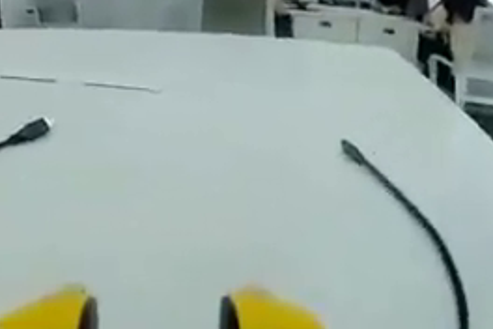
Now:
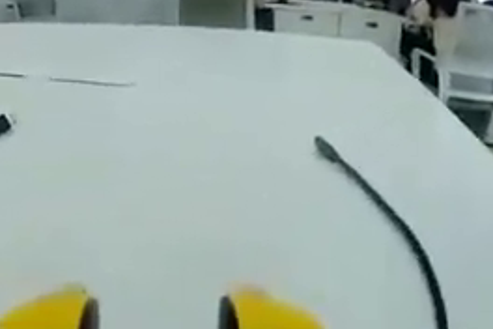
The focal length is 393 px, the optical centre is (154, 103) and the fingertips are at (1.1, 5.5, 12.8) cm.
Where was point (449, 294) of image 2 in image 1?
[469, 293]
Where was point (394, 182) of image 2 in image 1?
[418, 185]
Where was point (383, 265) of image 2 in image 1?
[404, 266]
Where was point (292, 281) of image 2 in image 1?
[301, 284]
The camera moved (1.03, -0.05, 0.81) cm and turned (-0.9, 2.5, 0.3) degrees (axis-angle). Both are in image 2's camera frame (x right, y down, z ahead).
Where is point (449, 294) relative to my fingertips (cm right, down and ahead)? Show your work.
In image 1: (469, 293)
Lens distortion: too large to triangulate
Estimated depth ~ 15.0 cm
Right of the camera ~ 16.1 cm
Down from the camera ~ 10.4 cm
Offset = (right, down, depth) - fingertips = (16.1, 10.4, 15.0) - (1.1, 5.5, 12.8) = (15.0, 4.9, 2.2) cm
Is that point where the fingertips would close? no
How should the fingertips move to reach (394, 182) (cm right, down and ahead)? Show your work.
In image 1: (418, 185)
Lens distortion: too large to triangulate
Estimated depth ~ 26.9 cm
Right of the camera ~ 19.3 cm
Down from the camera ~ 6.3 cm
Offset = (right, down, depth) - fingertips = (19.3, 6.3, 26.9) - (1.1, 5.5, 12.8) = (18.2, 0.8, 14.1) cm
Is that point where the fingertips would close? no
